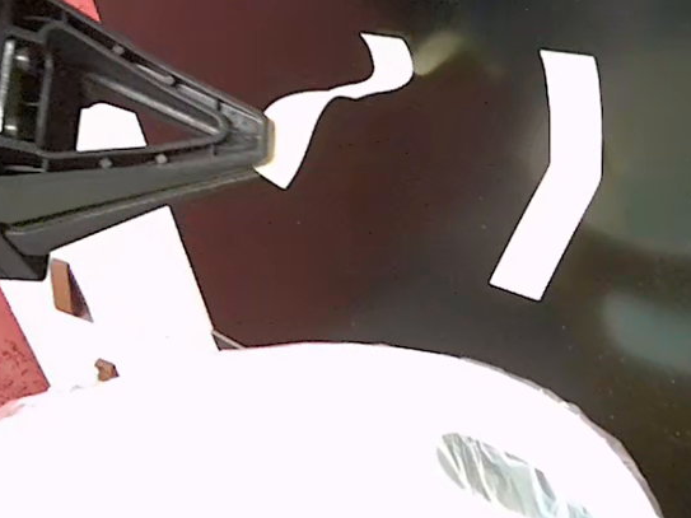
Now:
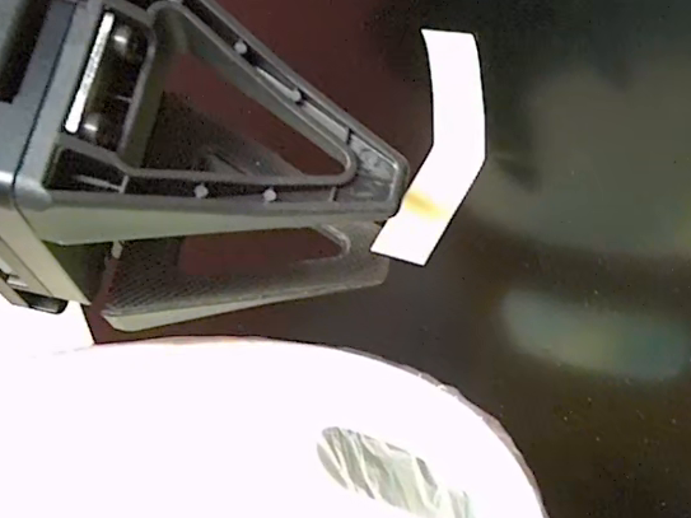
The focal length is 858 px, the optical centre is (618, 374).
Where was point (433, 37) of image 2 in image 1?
[551, 59]
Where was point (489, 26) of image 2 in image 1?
[615, 43]
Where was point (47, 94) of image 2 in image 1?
moved
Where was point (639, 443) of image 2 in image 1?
out of view
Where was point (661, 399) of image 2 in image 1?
out of view
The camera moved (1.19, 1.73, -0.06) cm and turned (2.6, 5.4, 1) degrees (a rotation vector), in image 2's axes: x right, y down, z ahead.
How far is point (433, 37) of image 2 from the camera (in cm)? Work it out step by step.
Match in image 1: (551, 59)
Lens distortion: small, but non-square pixels can throw off triangulation
Estimated depth ≈ 26.0 cm
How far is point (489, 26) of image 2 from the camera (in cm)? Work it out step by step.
Match in image 1: (615, 43)
Lens distortion: small, but non-square pixels can throw off triangulation
Estimated depth ≈ 24.8 cm
